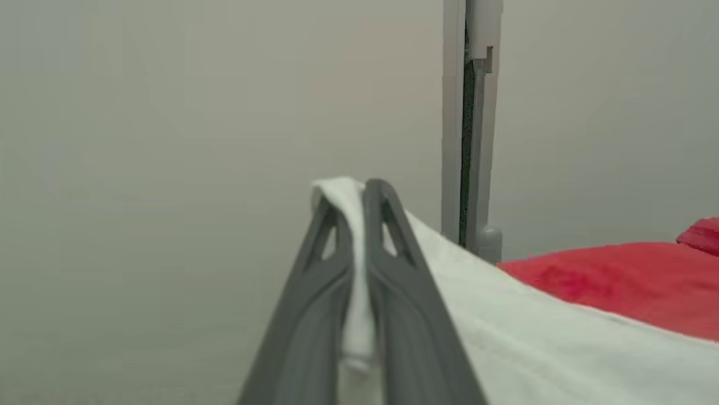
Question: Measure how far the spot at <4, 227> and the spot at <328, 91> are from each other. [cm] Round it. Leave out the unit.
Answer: 40

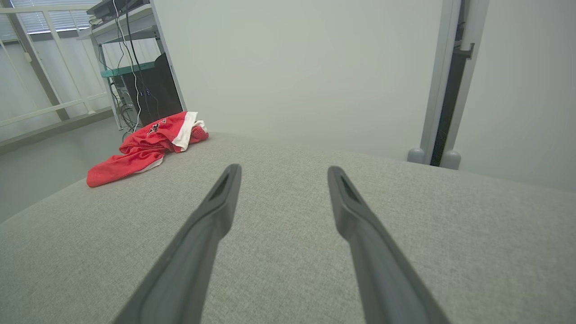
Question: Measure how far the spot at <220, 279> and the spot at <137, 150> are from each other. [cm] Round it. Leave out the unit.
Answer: 34

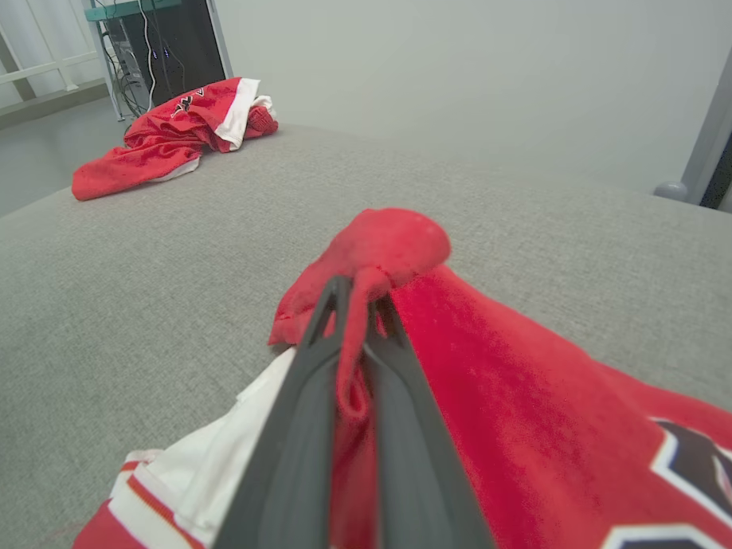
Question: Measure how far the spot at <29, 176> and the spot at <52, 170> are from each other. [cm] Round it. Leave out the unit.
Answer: 12

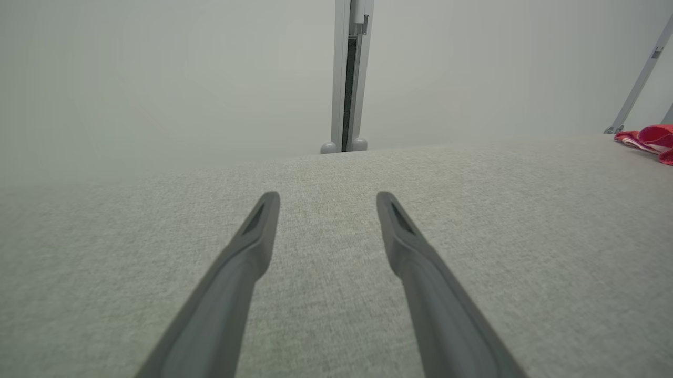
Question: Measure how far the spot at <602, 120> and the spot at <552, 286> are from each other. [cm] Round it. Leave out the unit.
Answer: 112

